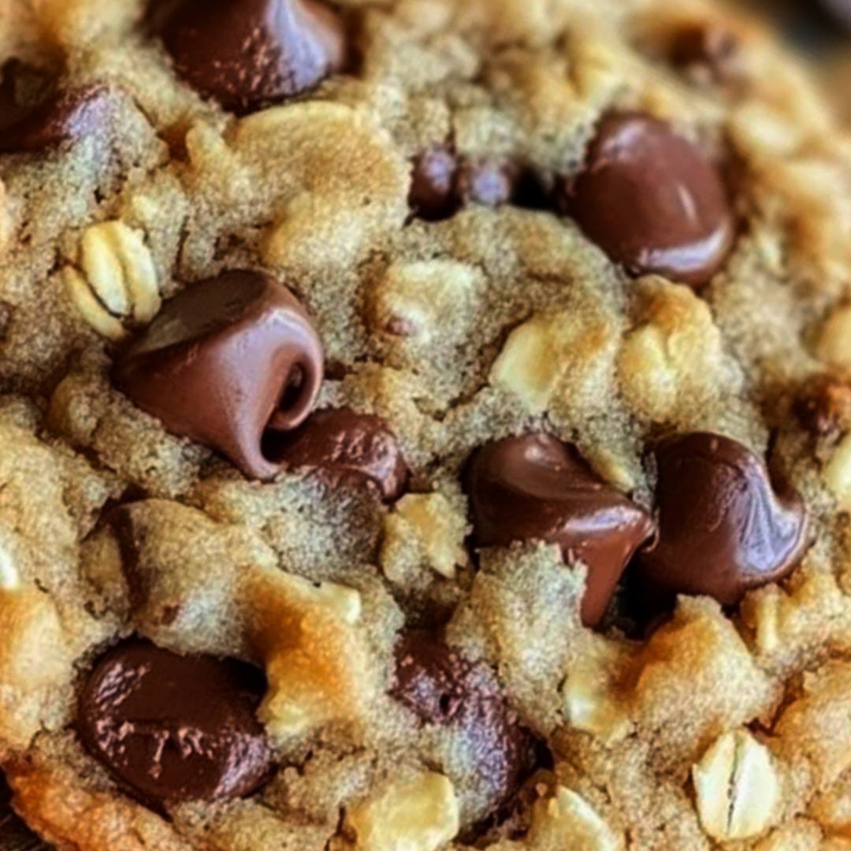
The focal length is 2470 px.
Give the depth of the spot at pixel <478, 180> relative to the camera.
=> 13 cm
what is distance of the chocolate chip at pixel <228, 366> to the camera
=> 12 cm
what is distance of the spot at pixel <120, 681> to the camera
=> 12 cm
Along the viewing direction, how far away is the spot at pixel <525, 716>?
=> 12 cm
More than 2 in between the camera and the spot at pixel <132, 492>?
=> yep
